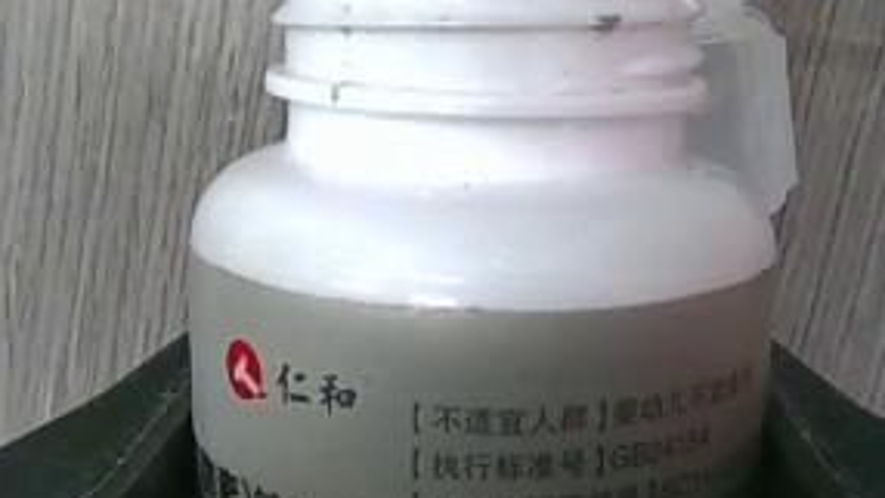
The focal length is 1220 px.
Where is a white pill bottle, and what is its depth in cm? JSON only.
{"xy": [484, 310], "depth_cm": 8.4}
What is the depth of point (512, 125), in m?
0.088
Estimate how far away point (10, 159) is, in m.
0.183
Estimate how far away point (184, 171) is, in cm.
18.3
